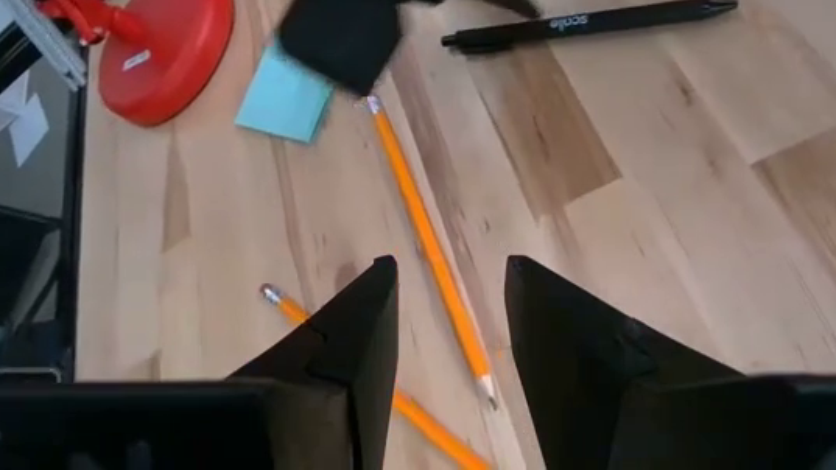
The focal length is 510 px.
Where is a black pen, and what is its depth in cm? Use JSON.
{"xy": [494, 39], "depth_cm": 27.7}
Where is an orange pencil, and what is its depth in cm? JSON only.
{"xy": [449, 444], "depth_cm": 22.1}
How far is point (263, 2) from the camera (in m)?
0.403
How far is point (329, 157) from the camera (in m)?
0.315
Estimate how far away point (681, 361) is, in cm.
6.3
